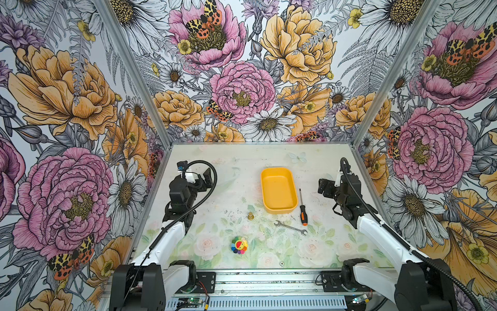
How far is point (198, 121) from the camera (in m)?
1.15
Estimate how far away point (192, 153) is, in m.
1.18
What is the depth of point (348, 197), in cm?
65.4
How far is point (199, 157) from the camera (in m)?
1.17
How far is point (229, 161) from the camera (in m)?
1.15
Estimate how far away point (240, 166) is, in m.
1.12
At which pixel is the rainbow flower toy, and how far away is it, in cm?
(240, 244), 83.1 cm
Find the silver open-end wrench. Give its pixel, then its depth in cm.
(278, 224), 90.8 cm
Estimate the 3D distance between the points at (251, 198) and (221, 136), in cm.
46.9
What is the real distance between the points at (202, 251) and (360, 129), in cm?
108.4
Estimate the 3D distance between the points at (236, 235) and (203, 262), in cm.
16.8
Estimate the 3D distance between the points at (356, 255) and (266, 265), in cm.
38.2
